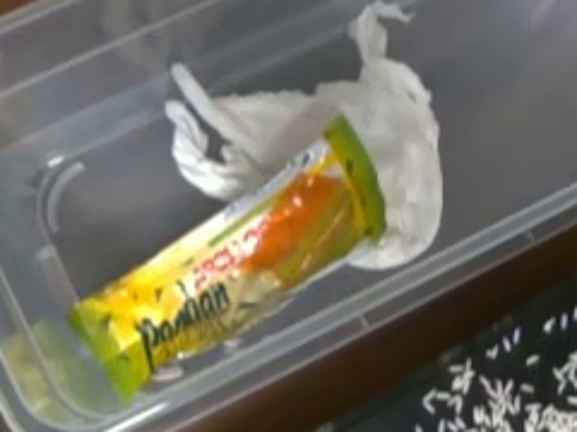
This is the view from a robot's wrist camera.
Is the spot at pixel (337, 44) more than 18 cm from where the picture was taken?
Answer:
Yes
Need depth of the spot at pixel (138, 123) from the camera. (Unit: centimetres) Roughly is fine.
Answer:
35 cm
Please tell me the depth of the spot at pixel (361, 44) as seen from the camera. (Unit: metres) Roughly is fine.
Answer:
0.35 m
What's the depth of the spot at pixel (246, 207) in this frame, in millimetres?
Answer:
307 mm
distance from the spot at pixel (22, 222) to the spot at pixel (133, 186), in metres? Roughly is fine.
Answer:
0.05 m
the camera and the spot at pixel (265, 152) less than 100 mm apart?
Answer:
No
